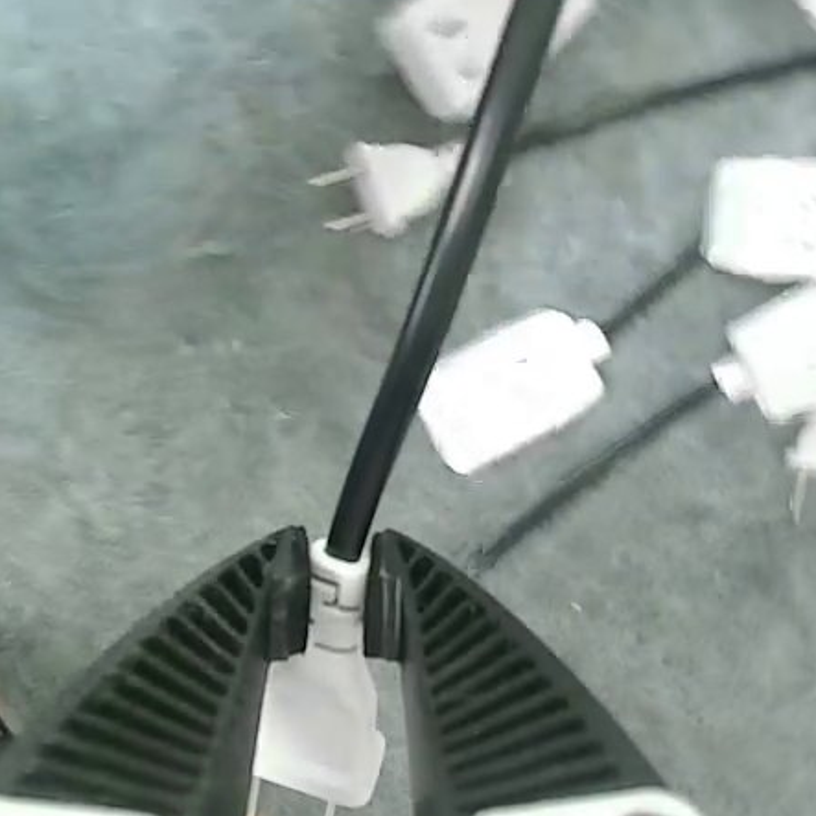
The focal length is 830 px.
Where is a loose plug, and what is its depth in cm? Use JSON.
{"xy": [391, 188], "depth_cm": 22.6}
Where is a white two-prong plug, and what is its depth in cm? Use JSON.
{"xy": [323, 726], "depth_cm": 13.5}
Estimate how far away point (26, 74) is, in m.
0.226
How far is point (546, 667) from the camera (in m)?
0.099
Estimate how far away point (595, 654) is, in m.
0.270
